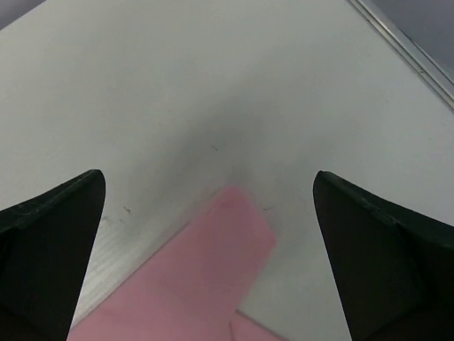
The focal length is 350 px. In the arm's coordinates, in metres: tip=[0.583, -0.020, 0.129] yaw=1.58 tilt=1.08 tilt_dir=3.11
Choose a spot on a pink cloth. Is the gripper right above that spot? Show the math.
Pink cloth: pixel (182, 298)
Going straight down, the gripper lands at: (193, 185)
Error right in the picture ≈ -0.008 m
Error up in the picture ≈ -0.078 m
Picture right, in the arm's axes = (cos(yaw), sin(yaw)) = (cos(1.58), sin(1.58)) = (-0.009, 1.000)
Picture up, in the arm's axes = (-sin(yaw), cos(yaw)) = (-1.000, -0.009)
Move = error right × picture right + error up × picture up = -0.008 × (-0.009, 1.000) + (-0.078) × (-1.000, -0.009) = (0.078, -0.007) m
Goal = tip + move = (0.583, -0.020) + (0.078, -0.007) = (0.661, -0.027) m
Length of the move = √(0.078² + (-0.007)²) = 0.078 m
Lined up (within 0.02 m)? 0.078 ≥ 0.02, so no
